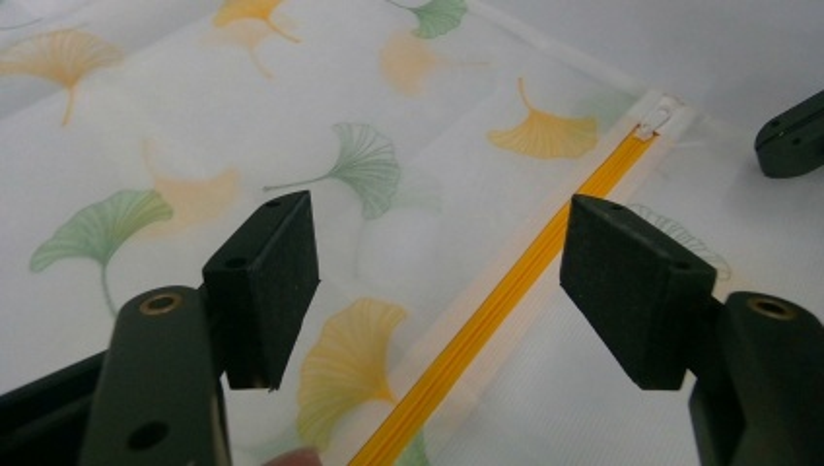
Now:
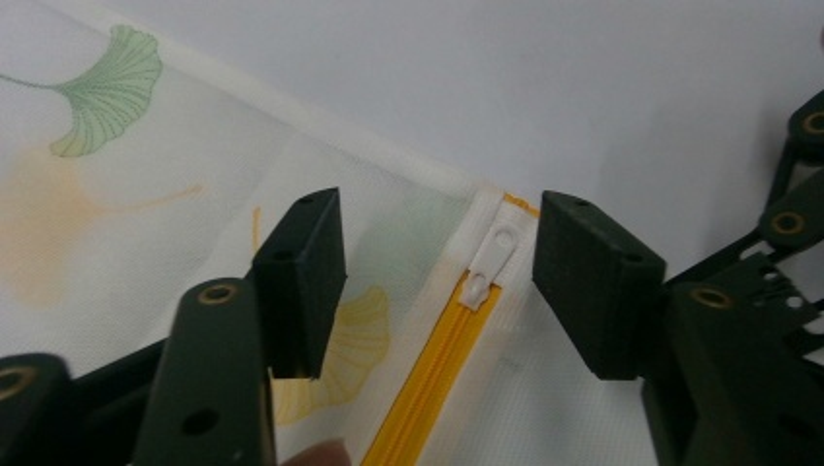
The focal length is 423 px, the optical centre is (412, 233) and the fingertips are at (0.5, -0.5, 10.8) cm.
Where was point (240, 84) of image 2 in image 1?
[508, 24]
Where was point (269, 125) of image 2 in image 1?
[523, 44]
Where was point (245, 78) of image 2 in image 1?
[511, 22]
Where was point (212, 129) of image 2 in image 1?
[493, 40]
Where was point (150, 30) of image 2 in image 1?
out of view
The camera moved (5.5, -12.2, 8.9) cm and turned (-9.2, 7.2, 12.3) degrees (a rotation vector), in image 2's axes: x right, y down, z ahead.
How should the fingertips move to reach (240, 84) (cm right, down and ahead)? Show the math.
Same point in image 1: (508, 24)
Lens distortion: small
Corrected for the turn = (508, 24) rotated by (9.2, -7.2, -12.3) degrees = (403, -76)
Disparity in x = 403 - 240 = 163 px
Pixels from centre = 403 - 412 = -9 px
Depth = (focal length * move right - pixels from centre * move ahead) / disparity = (423 * 5.5 - (-9) * 8.9) / 163 = (2326.5 - (-80.1)) / 163 = 2406.6 / 163 = 14.8 cm
Right of the camera = (x - centre x) * depth / focal length = (240 - 412) * 14.8 / 423 = -6.0 cm
Down from the camera = (y - centre y) * depth / focal length = (84 - 233) * 14.8 / 423 = -5.2 cm
From the fingertips = (right, down, depth) - fingertips = (-6.0, -5.2, 14.8) - (0.5, -0.5, 10.8) = (-6.5, -4.7, 4.0) cm
Between the fingers? no
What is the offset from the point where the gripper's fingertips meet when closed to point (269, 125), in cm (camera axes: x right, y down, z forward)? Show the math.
Same point in image 1: (523, 44)
Lens distortion: small
Corrected for the turn = (523, 44) rotated by (9.2, -7.2, -12.3) degrees = (423, -55)
Disparity in y = -55 - 125 = -180 px
Pixels from centre = -55 - 233 = -288 px
Depth = (focal length * move down - pixels from centre * move ahead) / disparity = (423 * (-12.2) - (-288) * 8.9) / (-180) = (-5160.6 - (-2563.2)) / (-180) = -2597.4 / (-180) = 14.4 cm
Right of the camera = (x - centre x) * depth / focal length = (269 - 412) * 14.4 / 423 = -4.9 cm
Down from the camera = (y - centre y) * depth / focal length = (125 - 233) * 14.4 / 423 = -3.7 cm
From the fingertips = (right, down, depth) - fingertips = (-4.9, -3.7, 14.4) - (0.5, -0.5, 10.8) = (-5.4, -3.2, 3.6) cm
Between the fingers? no
